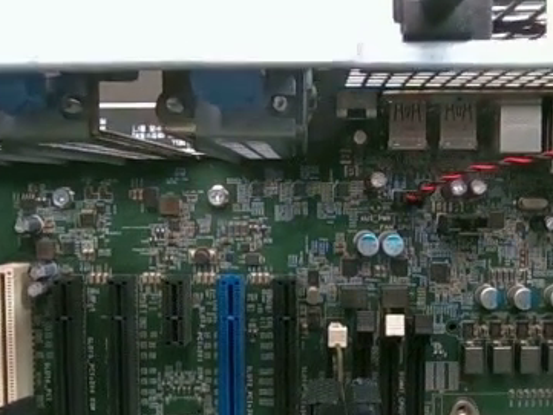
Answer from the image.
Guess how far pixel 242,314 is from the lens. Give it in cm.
Looks like 22.9 centimetres.
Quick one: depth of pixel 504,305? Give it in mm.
About 228 millimetres.
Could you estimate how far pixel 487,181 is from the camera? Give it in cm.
Pixel 487,181 sits about 22.7 centimetres away.
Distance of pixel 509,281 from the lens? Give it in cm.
That's 22.8 centimetres.
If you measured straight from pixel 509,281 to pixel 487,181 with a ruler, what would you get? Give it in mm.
Roughly 39 millimetres.
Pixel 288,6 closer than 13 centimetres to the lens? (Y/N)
Y.
